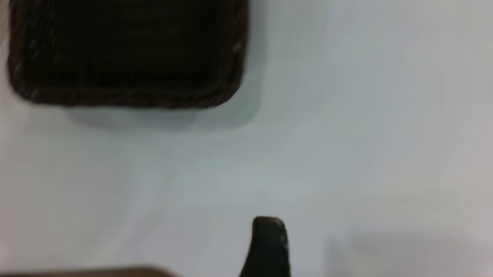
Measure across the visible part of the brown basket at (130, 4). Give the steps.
True span: about 21.6 cm
Edges: (13, 2), (247, 6)
Apparent span = sqrt((247 - 13)^2 + (6 - 2)^2) = 234 px
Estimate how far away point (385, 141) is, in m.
0.46
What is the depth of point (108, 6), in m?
0.55
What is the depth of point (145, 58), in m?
0.53
